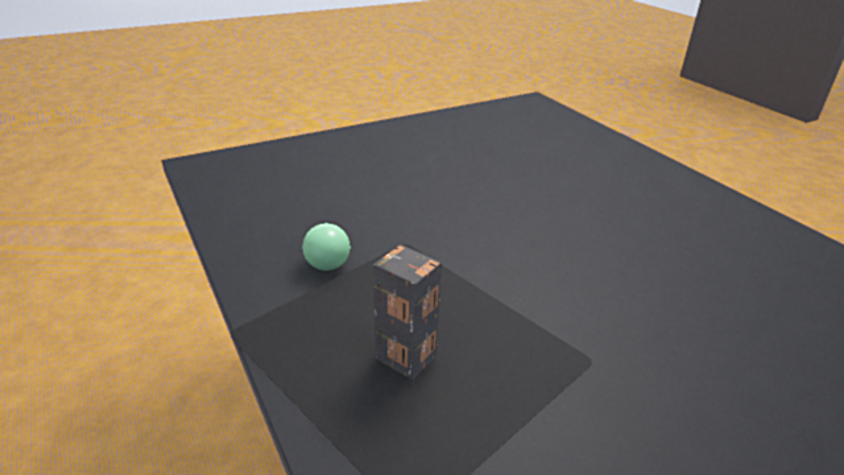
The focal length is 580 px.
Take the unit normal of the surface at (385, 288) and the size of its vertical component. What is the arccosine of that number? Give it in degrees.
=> 90
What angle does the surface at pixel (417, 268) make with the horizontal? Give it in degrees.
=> 0
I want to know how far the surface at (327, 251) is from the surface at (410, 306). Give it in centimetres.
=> 22.8
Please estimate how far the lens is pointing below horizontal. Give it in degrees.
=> 34
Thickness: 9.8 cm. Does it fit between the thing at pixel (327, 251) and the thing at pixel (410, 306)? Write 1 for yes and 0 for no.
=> 1
